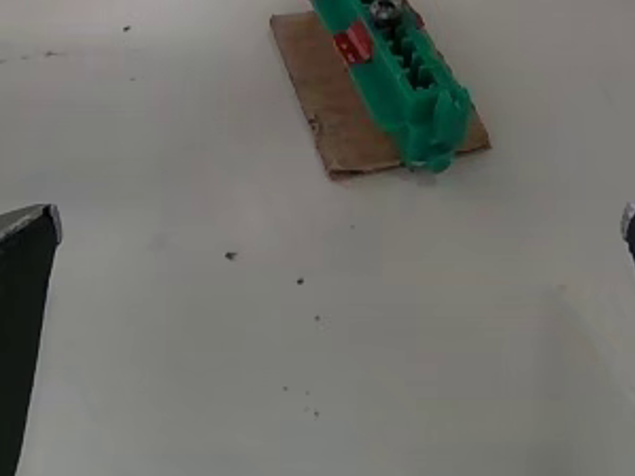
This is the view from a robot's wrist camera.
How far apart, point to point, are point 194,162 and point 393,266? In centimetres, please. Tell me briefly.
The 3D distance between point 194,162 and point 393,266 comes to 3.8 centimeters.
How far is it from the green block located at 393,62 over to point 491,334? In centimetres, please. Use a full sentence.
The estimated distance from point 491,334 to the green block located at 393,62 is 4.7 centimeters.
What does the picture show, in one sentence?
It shows a green plastic object with slots lying on brown cardboard on a pale, speckled surface, seen from a gripper's camera.
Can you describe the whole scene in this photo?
A green plastic object with a row of slots and some red patches rests on a piece of brown cardboard near the top of the view. The pale surface around it is mostly bare, with a few small dark specks scattered about. Dark parts, probably the gripper's fingers, show at the left and right edges.
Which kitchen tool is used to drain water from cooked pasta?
A colander
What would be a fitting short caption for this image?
Green slotted object on cardboard
How far back from the lens is the green block located at 393,62? In centimetres, please. Use a full sentence.
Relative to the camera, the green block located at 393,62 sits at a depth of 13.5 centimeters.
Depth of point 491,334 from the viewer? In centimetres, please. Tell me briefly.
The distance from the camera to point 491,334 is 11.8 centimeters.
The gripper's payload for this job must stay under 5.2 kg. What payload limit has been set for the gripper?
The payload limit is 5.2 kg.
